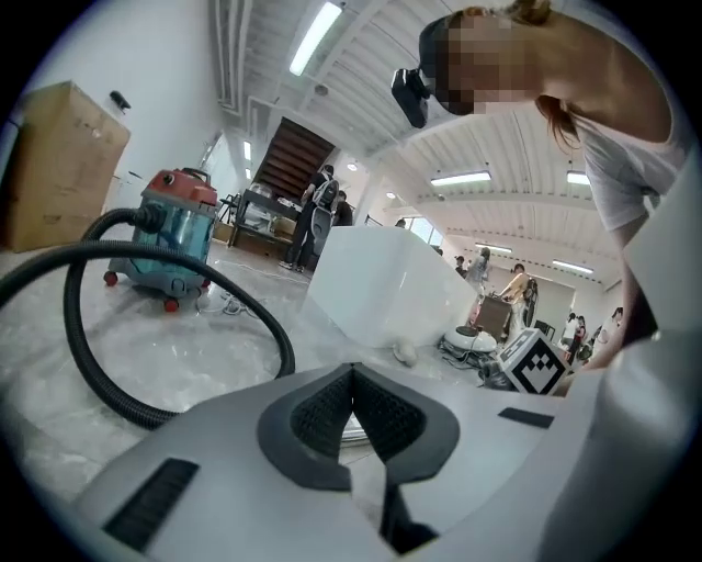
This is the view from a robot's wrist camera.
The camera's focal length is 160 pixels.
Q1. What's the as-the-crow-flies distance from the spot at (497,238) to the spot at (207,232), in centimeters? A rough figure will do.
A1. It's about 618 centimeters.

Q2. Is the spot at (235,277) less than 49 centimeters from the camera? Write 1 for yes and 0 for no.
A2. 0

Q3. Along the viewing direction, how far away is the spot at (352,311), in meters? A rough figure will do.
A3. Roughly 0.82 meters from the viewpoint.

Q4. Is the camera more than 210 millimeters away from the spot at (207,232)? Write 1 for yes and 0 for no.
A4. 1

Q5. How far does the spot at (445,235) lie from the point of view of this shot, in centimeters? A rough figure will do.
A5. Roughly 518 centimeters from the viewpoint.

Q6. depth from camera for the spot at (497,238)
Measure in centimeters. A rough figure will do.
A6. Roughly 398 centimeters.

